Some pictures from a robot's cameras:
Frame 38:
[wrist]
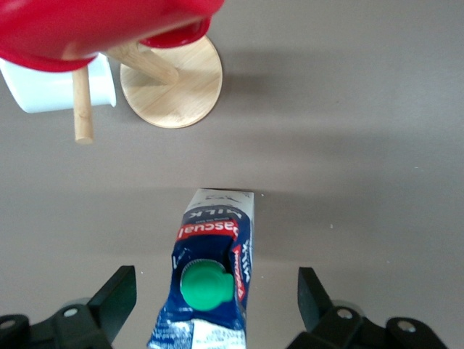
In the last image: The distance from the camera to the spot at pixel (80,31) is 3.5 in.
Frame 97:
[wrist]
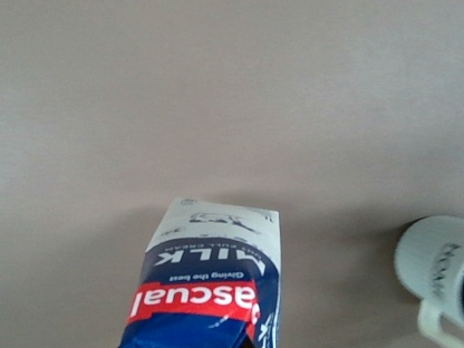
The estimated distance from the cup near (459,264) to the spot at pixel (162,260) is 9.2 in.
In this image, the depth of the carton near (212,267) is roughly 6.2 in.
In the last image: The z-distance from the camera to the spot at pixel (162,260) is 6.5 in.
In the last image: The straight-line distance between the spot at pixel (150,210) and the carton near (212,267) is 8.7 in.
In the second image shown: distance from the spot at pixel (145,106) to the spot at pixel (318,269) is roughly 8.2 in
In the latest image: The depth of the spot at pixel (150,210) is 14.6 in.
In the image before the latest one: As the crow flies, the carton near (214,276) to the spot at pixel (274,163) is 8.3 in.
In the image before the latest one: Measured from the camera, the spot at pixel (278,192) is 14.8 in away.
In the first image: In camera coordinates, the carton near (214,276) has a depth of 7.3 in.
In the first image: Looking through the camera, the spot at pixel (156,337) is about 7.5 in away.
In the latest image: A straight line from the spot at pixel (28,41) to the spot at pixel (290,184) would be 9.8 in long.
